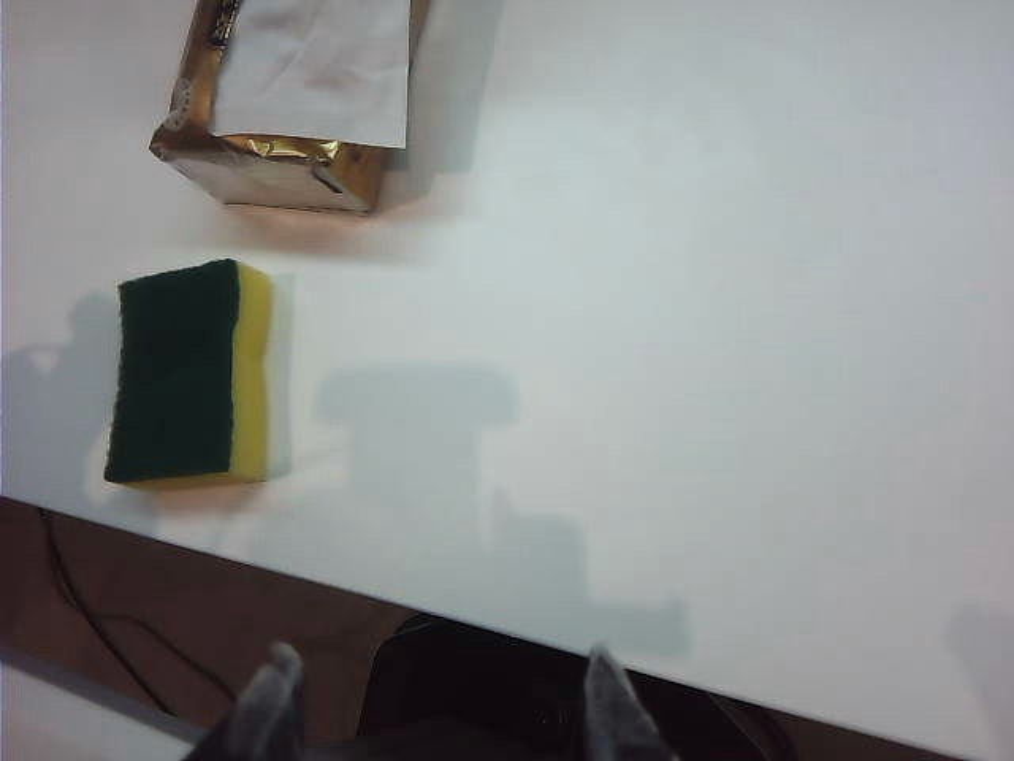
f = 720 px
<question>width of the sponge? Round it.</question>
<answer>0.07 metres.</answer>
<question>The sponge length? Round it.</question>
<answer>0.10 metres.</answer>
